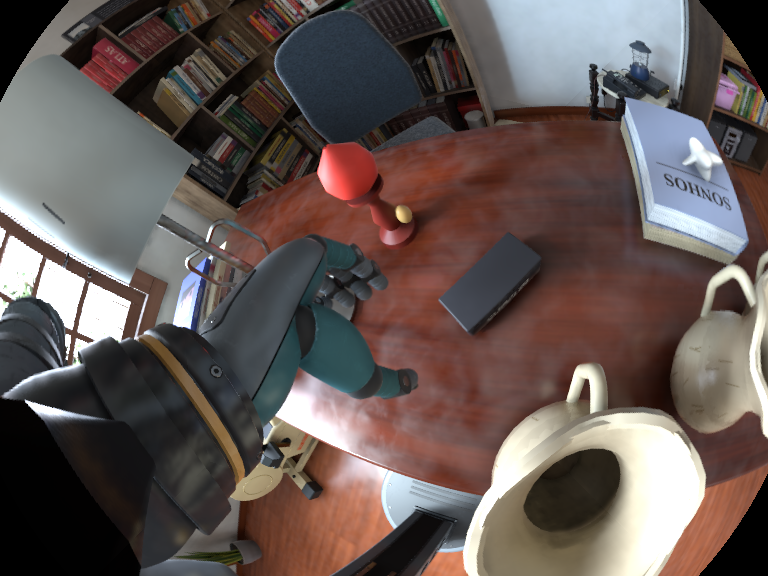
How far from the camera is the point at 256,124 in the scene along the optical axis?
1005 millimetres

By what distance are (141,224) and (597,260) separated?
0.417 m

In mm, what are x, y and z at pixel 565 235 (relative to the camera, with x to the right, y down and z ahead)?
(211, -61, 243)

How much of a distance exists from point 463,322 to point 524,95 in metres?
1.746

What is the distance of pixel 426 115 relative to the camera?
1244 millimetres

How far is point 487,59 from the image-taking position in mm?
996

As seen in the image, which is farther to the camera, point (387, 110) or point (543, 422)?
point (387, 110)

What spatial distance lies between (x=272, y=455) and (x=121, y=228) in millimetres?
1011

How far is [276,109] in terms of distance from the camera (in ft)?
3.527

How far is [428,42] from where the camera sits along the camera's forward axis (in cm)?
98.2

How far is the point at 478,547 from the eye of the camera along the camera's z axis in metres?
0.061

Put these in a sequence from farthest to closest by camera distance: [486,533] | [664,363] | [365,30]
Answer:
[365,30], [664,363], [486,533]

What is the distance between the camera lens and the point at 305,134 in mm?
1277

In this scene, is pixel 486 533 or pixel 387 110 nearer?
pixel 486 533

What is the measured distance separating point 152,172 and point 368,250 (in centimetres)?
30.2

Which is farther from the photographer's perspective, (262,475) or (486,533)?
(262,475)

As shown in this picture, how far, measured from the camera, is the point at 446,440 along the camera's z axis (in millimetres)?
230

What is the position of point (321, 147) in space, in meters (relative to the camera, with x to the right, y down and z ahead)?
(-0.387, -0.870, 1.396)

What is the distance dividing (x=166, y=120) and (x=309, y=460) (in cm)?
194.2

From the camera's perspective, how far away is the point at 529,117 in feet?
4.109

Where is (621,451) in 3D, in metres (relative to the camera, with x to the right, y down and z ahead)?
(0.119, 0.082, 0.069)

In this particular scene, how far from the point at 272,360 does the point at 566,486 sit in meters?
0.263

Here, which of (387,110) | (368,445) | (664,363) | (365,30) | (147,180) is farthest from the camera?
(387,110)
